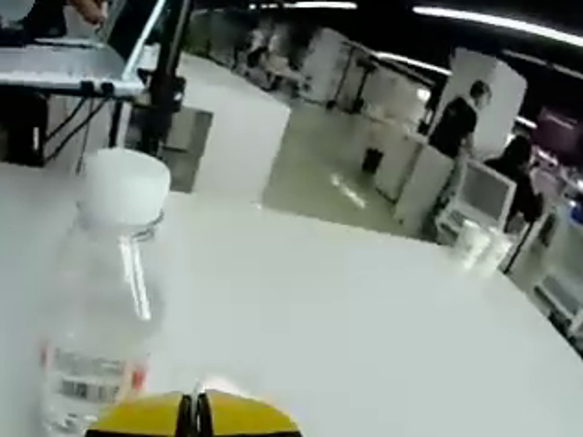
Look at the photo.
distance camera pixel [15, 353]
Reply in plain English.
The camera's distance to pixel [15, 353] comes out to 21.0cm.
distance camera pixel [229, 172]
Reply in plain English.
The camera's distance to pixel [229, 172] comes out to 200.3cm.
distance camera pixel [32, 362]
Reply in plain English.
The camera's distance to pixel [32, 362] comes out to 21.2cm.
distance camera pixel [67, 310]
Reply in plain English.
The camera's distance to pixel [67, 310] comes out to 13.1cm.
distance camera pixel [458, 227]
Reply in plain English.
The camera's distance to pixel [458, 227] comes out to 244.0cm.
